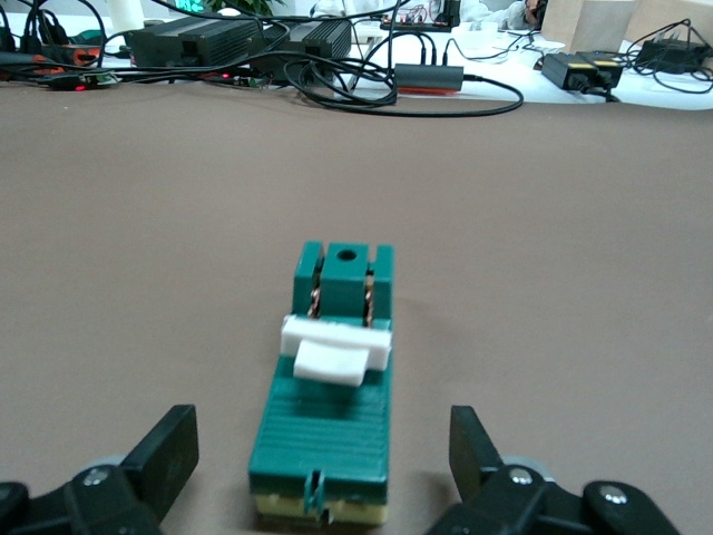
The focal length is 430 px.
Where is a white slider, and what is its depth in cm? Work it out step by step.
Position in the image: (332, 351)
Edge pixels: (280, 344), (387, 361)
Size in pixels = √((387 − 280)² + (361 − 344)²) = 108 px
True size ≈ 3.7 cm
Depth = focal length × true size / size in pixels = 430 × 3.7 / 108 = 14.7 cm
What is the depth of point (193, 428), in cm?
14.6
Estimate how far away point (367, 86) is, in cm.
57.8
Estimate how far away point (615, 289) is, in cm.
24.6
